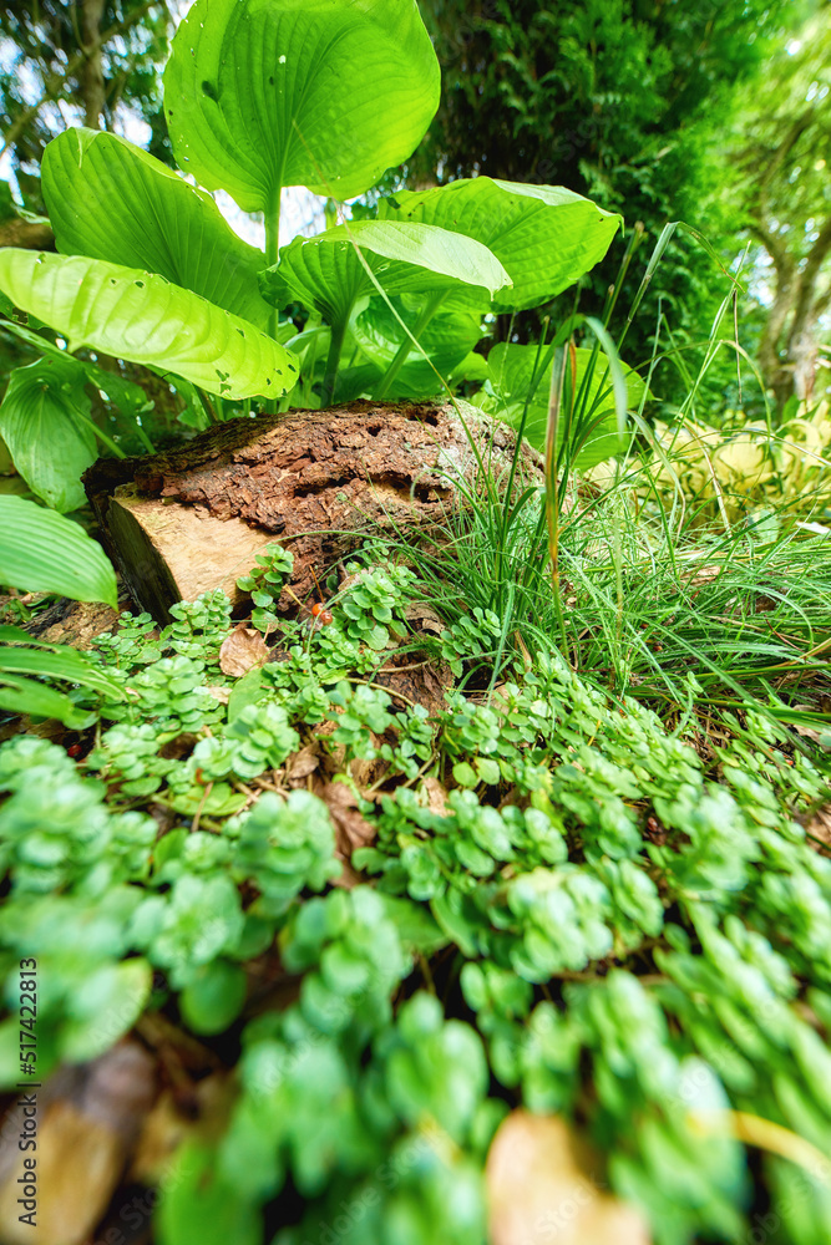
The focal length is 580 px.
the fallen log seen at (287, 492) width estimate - 6.2 inches
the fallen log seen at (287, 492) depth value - 19.8 inches
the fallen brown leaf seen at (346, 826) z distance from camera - 11.5 inches
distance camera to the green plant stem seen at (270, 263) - 21.9 inches
